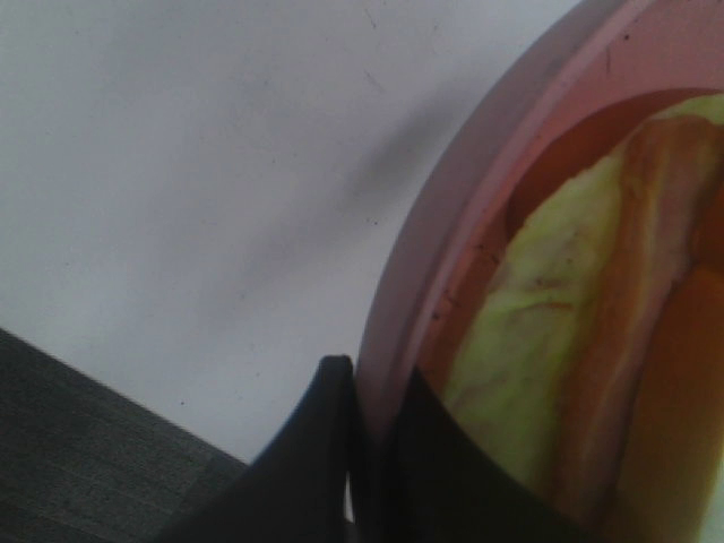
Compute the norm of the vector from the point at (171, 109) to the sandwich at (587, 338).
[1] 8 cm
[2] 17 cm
2
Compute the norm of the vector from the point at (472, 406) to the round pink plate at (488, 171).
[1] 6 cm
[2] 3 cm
1
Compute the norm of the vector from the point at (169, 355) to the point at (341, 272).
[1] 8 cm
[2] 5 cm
1
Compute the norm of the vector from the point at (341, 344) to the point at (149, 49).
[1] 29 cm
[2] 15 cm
2
